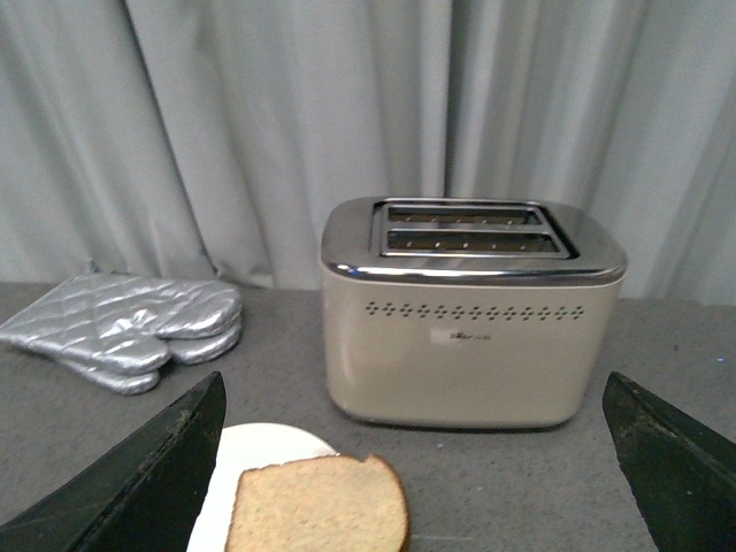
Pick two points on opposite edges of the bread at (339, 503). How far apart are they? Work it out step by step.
True size ≈ 13.7 cm
Edges: (235, 503), (406, 503)
Size in the image = 406 - 235 = 171 px
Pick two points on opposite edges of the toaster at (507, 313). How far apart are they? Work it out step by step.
True size ≈ 23.1 cm
Edges: (322, 310), (608, 316)
Size in the image = √((608 - 322)² + (316 - 310)²) = 286 px
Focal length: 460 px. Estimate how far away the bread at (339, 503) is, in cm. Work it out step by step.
Distance = focal length × true size / size in the image = 460 × 13.7 / 171 = 36.9 cm
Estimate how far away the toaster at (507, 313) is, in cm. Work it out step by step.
Distance = focal length × true size / size in the image = 460 × 23.1 / 286 = 37.2 cm
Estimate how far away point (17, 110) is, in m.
0.54
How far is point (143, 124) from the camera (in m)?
0.53
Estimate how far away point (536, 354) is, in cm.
37.3
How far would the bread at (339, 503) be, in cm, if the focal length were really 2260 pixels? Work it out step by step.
Distance = focal length × true size / size in the image = 2260 × 13.7 / 171 = 181.1 cm
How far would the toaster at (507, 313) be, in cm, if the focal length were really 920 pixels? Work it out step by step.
Distance = focal length × true size / size in the image = 920 × 23.1 / 286 = 74.3 cm
